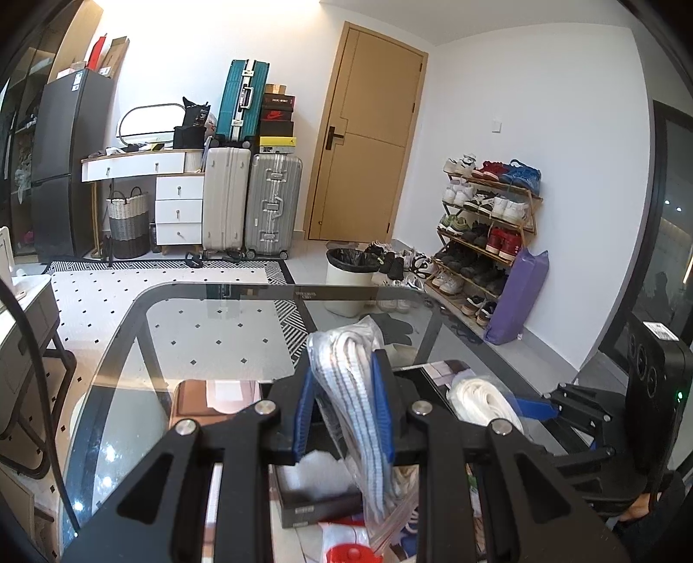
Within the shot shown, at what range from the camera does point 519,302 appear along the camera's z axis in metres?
1.247

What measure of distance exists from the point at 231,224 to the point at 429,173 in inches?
68.24

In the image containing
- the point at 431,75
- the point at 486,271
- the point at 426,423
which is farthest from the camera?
the point at 431,75

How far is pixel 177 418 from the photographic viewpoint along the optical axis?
0.725 feet

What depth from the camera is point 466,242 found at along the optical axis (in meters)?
1.577

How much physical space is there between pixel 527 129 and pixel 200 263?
2.356m

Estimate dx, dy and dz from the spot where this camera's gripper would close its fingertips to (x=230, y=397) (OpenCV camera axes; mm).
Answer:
(-134, 93, 141)

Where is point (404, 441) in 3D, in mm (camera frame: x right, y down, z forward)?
(17, 45, 67)

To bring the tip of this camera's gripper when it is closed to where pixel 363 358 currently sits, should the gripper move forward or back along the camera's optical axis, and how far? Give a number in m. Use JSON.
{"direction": "back", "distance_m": 0.022}

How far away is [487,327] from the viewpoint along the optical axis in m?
1.392

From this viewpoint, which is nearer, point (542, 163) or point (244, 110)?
point (542, 163)

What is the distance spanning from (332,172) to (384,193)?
585 millimetres

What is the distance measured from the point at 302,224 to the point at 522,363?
6.708 ft

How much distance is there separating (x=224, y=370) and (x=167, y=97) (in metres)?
2.192

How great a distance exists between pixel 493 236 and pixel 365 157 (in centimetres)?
140.8

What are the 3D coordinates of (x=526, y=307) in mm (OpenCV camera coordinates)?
(1066, 113, 1303)

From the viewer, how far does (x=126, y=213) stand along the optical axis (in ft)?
4.210

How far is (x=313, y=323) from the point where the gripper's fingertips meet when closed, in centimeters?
35.7

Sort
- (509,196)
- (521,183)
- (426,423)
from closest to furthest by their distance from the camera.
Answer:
1. (426,423)
2. (521,183)
3. (509,196)

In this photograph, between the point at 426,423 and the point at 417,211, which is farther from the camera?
the point at 417,211

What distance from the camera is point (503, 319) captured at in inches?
52.06

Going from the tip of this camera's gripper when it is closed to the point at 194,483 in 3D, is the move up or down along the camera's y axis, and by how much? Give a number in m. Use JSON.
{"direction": "down", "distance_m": 0.018}

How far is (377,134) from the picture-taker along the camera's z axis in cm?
215.6

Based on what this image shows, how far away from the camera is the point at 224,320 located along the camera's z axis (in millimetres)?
420

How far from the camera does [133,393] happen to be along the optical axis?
0.749 feet

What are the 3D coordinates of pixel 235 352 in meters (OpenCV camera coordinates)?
(-0.159, 0.093, 0.354)
